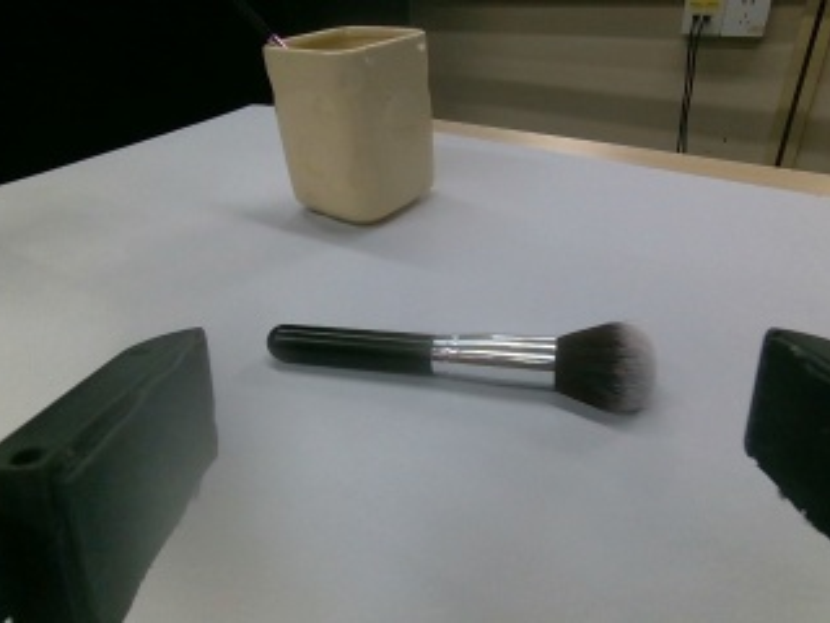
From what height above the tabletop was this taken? 6.3 inches
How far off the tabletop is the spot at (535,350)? 0.7 inches
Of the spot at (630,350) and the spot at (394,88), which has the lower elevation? the spot at (630,350)
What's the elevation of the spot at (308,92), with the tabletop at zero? 3.4 inches
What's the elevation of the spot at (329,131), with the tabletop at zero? 2.5 inches
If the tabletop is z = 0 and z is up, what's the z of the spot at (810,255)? 0.0 inches
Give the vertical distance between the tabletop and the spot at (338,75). 3.8 inches
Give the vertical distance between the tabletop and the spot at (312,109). 3.0 inches
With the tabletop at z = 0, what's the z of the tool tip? 3.6 inches
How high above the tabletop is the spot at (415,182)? 0.7 inches
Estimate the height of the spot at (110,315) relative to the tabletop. 0.0 inches
